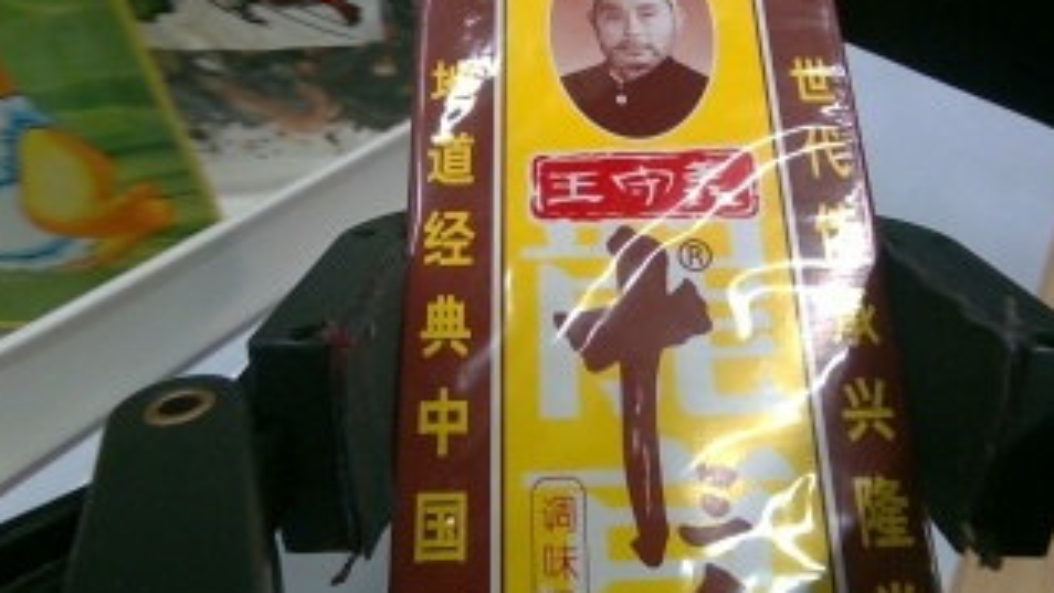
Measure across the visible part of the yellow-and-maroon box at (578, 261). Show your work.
True span ≈ 5.2 cm
Edge pixels: (412, 261), (876, 261)
Apparent span = 876 − 412 = 464 px
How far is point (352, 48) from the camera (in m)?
0.218
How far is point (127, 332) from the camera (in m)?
0.169
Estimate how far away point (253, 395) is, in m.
0.064
